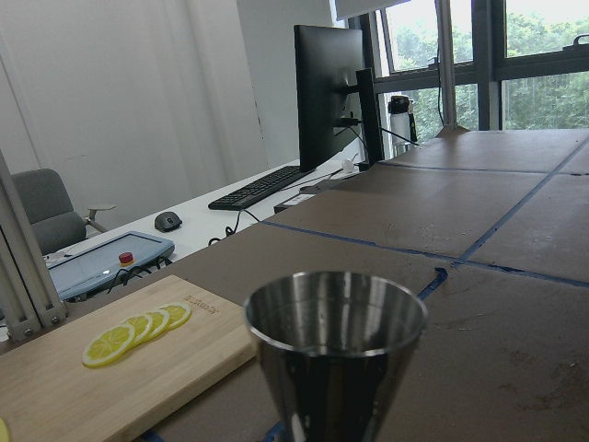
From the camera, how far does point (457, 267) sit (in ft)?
1.761

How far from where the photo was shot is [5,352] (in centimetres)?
51.3

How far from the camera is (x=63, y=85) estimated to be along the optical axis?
2289 millimetres

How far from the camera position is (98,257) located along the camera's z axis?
1016 millimetres

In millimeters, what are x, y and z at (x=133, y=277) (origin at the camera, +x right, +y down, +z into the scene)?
(-355, 119, 942)

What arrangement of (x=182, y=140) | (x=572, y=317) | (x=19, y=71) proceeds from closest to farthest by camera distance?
(x=572, y=317), (x=19, y=71), (x=182, y=140)

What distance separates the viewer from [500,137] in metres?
1.157

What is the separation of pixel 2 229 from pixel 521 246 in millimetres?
650

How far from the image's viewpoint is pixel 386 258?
59.2 centimetres

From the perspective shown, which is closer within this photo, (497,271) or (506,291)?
(506,291)

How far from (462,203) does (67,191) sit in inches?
88.44

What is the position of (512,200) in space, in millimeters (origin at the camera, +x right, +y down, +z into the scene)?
(363, -39, 715)

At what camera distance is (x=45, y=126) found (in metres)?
2.251

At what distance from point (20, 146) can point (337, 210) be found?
2046 mm

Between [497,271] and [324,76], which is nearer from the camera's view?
[497,271]

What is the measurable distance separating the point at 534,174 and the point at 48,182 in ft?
7.006

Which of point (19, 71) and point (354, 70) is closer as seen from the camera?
point (354, 70)

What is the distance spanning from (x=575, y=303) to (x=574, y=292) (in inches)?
0.90

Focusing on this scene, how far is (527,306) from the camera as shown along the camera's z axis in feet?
1.435

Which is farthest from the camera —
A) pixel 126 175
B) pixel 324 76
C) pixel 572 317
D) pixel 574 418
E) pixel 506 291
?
pixel 126 175

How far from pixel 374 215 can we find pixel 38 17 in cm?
226.8

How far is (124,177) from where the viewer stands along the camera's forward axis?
2586 mm

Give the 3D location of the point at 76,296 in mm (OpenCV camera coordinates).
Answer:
(-438, 146, 858)
